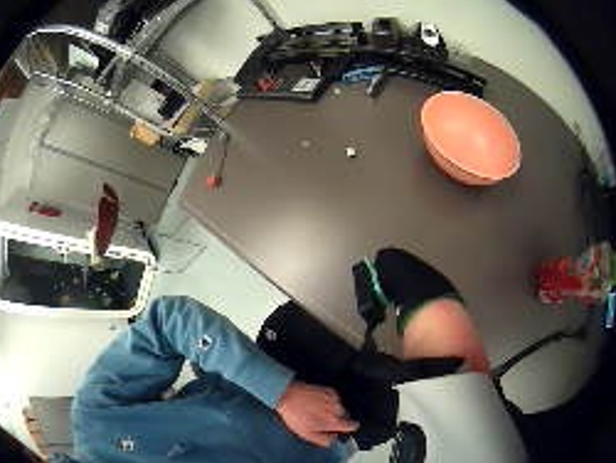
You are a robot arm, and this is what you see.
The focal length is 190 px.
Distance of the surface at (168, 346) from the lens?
10.2 in
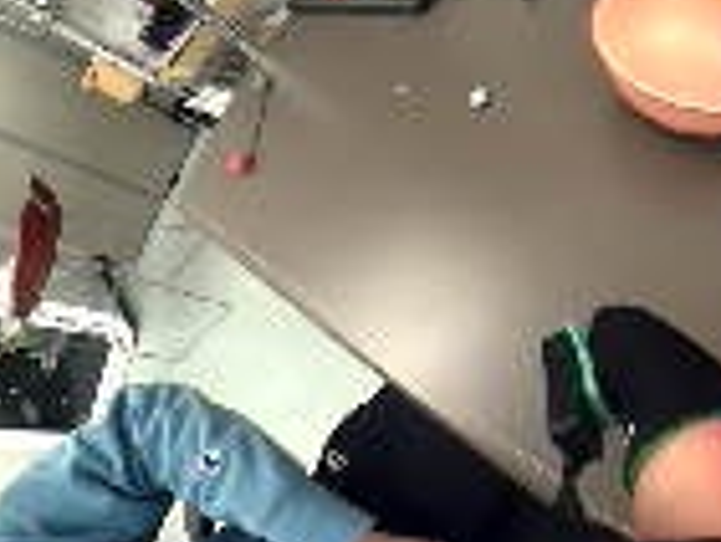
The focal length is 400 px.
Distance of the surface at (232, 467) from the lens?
12.2 in
